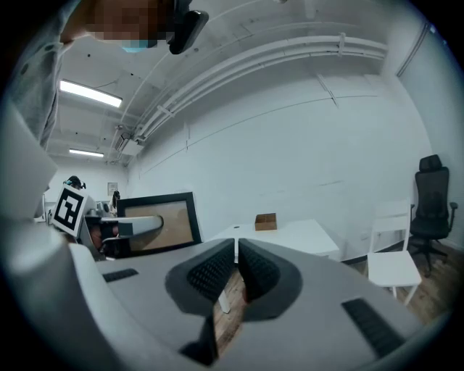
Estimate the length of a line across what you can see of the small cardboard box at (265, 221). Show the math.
Actual size ≈ 20.8 cm
Opposite edges: (254, 223), (276, 221)
Apparent size = sqrt((276 - 254)^2 + (223 - 221)^2) = 22 px
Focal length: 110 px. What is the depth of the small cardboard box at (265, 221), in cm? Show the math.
Depth = focal length * actual size / apparent size = 110 * 20.8 / 22 = 104.0 cm
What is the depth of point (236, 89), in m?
1.595
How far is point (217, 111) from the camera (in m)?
1.734
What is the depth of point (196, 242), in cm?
20.8
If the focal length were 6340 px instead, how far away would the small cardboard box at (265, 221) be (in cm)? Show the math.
Depth = focal length * actual size / apparent size = 6340 * 20.8 / 22 = 5994.2 cm
